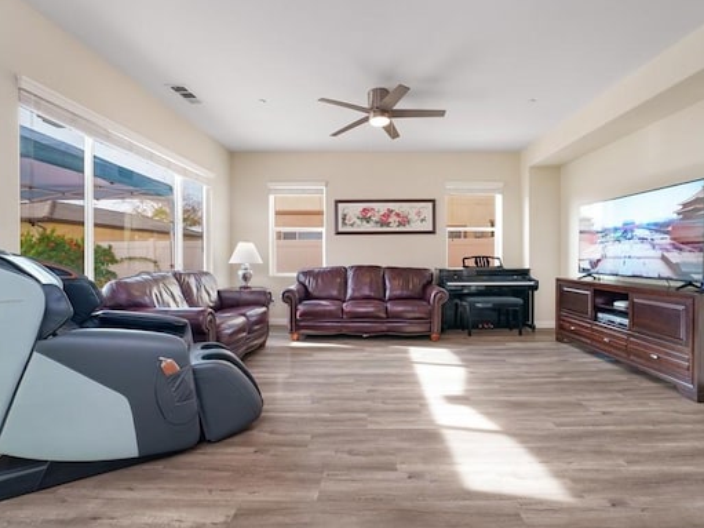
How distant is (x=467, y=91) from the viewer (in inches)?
133

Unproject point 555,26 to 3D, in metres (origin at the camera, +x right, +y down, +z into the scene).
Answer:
(1.37, -1.59, 2.35)

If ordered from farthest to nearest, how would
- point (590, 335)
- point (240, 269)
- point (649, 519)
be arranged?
1. point (240, 269)
2. point (590, 335)
3. point (649, 519)

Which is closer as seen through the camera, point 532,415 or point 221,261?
point 532,415

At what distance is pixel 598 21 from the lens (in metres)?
2.28

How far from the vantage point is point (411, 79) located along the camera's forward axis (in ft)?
10.2

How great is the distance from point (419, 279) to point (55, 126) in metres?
4.03

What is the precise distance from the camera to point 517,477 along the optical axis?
64.9 inches

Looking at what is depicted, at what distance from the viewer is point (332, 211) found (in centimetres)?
555

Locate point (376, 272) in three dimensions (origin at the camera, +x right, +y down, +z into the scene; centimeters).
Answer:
(36, 11, 515)

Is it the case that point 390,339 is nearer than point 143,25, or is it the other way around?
point 143,25

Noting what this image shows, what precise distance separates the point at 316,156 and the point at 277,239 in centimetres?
140

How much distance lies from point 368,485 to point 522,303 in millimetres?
3806

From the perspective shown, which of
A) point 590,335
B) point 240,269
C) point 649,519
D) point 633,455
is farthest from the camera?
point 240,269

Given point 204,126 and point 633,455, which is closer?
point 633,455

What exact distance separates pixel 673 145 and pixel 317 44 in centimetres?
320

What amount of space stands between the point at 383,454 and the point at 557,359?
245 centimetres

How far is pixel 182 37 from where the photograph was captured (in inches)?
103

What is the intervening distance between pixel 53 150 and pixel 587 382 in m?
4.39

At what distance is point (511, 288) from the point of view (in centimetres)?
499

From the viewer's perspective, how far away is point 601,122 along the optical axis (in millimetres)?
3391

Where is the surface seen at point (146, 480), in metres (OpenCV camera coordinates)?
(-0.93, 0.98, 1.73)

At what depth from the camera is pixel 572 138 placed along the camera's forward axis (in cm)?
391
